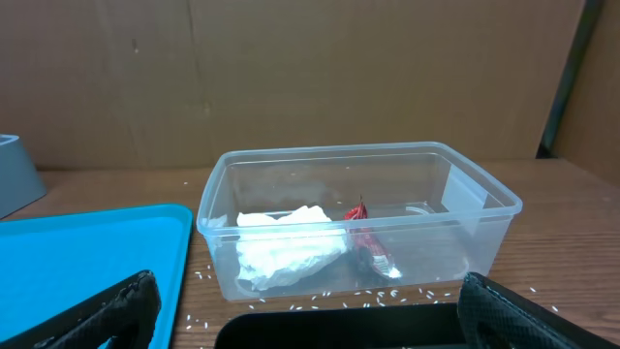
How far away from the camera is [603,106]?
1.800 feet

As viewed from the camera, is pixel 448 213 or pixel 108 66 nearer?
pixel 448 213

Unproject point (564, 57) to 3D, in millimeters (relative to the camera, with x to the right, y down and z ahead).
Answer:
(456, -205, 552)

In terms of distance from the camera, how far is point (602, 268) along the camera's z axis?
35.6cm

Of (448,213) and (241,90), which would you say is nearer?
(448,213)

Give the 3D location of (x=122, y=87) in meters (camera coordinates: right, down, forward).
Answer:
(-0.330, -0.153, 0.557)

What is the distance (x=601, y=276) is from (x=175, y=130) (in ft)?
2.156

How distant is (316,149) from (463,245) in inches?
8.56

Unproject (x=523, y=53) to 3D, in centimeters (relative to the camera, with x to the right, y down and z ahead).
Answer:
(38.0, -21.0, 54.6)

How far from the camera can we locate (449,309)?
0.254 m

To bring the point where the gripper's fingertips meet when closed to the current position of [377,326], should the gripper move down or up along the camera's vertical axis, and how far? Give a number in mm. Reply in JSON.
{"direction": "down", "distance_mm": 92}

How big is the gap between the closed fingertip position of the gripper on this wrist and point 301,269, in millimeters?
227

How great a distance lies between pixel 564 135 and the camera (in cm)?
62.0

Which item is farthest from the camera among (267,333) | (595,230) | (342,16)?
(342,16)

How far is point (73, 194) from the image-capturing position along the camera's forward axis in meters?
0.537

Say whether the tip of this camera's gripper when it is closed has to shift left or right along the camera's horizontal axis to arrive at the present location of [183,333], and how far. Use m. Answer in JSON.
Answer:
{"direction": "left", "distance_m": 0.115}

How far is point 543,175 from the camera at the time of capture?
56.8 centimetres

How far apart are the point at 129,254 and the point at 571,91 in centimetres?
80.3

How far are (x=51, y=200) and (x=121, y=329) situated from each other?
58.0 cm

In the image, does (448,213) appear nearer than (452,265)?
Yes

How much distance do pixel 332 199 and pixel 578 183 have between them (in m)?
0.438

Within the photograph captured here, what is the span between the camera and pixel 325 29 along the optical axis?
0.521 m

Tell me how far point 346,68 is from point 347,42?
0.043m

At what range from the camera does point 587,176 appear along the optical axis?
1.844ft

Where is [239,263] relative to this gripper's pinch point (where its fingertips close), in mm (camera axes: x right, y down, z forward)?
(-64, 51, 204)

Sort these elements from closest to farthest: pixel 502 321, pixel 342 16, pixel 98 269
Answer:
pixel 502 321, pixel 98 269, pixel 342 16

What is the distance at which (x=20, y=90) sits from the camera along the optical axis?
21.89 inches
